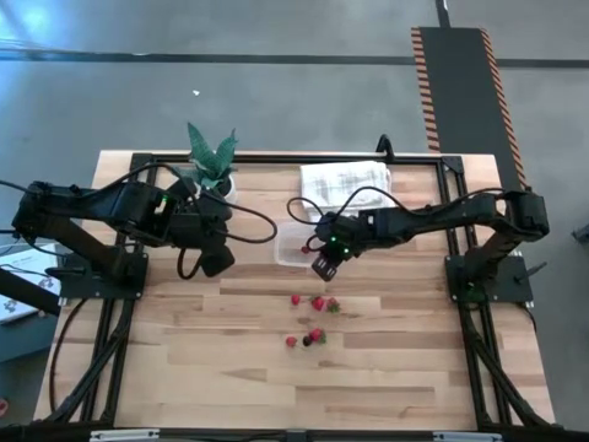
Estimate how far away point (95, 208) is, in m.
0.577
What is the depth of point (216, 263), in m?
0.700
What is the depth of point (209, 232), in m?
0.587
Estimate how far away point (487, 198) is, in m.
0.679
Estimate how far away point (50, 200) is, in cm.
60.4
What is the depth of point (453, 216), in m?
0.701
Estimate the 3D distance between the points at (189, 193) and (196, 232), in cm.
16.5
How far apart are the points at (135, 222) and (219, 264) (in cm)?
18.4
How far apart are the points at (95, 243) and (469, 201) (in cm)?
75.5
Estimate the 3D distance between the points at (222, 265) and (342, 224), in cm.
25.5
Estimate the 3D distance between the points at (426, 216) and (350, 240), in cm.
16.0
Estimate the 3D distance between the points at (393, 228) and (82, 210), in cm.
54.0
